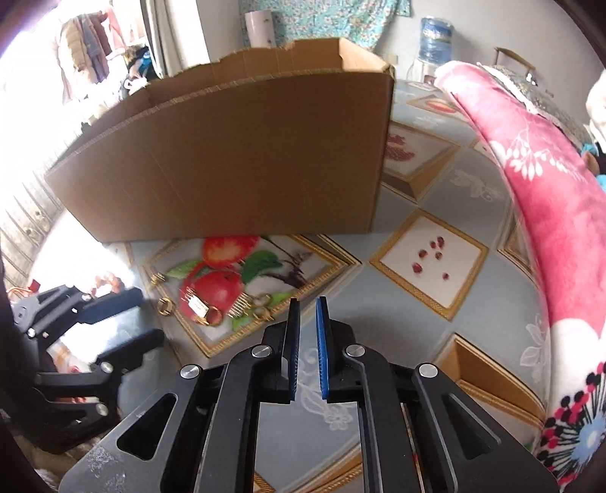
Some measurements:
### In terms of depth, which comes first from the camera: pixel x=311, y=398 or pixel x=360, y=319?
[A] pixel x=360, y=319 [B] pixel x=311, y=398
B

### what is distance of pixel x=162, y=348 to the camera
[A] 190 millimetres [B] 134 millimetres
B

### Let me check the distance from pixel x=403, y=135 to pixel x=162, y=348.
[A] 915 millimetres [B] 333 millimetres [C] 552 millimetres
B

